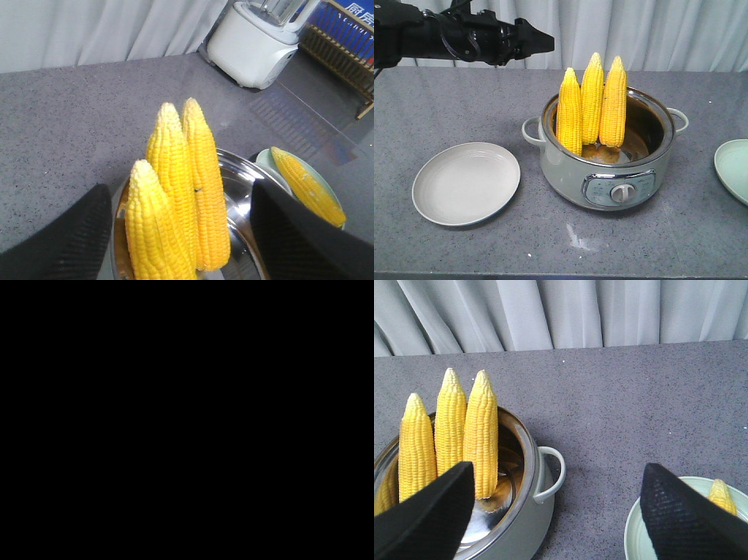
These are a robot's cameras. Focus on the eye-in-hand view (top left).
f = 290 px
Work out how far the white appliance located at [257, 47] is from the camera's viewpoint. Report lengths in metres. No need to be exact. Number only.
0.74
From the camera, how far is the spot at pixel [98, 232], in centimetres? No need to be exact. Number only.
10
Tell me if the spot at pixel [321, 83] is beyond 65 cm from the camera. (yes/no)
yes
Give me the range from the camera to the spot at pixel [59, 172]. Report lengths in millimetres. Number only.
394
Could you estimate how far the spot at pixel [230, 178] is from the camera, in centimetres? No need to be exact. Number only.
36
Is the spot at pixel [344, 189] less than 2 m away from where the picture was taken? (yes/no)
yes
